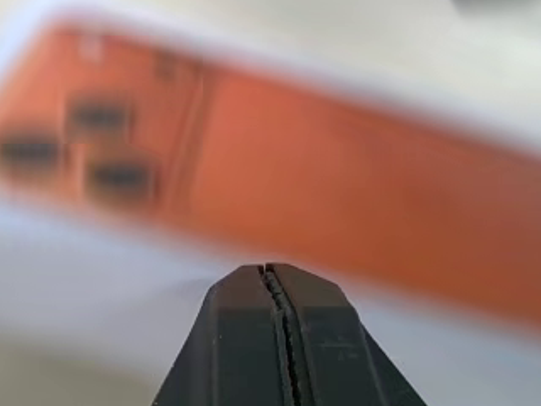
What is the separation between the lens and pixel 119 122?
0.121 meters

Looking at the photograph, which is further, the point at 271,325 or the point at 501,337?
the point at 501,337

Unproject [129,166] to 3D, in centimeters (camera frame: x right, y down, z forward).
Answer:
(-2.4, -0.6, 11.4)

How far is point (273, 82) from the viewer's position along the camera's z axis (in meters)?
0.141

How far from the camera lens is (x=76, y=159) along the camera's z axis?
0.365ft

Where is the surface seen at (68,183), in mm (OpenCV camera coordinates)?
(-33, -3, 107)

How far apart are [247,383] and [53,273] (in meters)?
0.048

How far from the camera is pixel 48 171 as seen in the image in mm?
107

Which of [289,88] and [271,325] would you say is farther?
[289,88]

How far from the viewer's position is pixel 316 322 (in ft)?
0.241

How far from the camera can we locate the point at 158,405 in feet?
0.226

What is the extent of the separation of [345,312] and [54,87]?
7.5cm

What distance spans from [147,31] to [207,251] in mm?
57

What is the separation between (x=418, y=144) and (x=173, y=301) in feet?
0.210

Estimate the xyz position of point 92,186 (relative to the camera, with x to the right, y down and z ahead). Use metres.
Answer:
(-0.030, -0.003, 0.111)

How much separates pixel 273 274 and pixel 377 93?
2.79 inches

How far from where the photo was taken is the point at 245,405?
0.063 m

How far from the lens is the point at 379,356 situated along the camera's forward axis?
2.78 inches

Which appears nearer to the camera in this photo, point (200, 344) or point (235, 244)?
point (200, 344)

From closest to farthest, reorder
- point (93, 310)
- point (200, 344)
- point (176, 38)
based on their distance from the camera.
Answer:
point (200, 344)
point (93, 310)
point (176, 38)

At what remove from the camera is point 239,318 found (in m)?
0.073

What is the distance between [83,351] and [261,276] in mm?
31

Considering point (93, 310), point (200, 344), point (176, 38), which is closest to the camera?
point (200, 344)
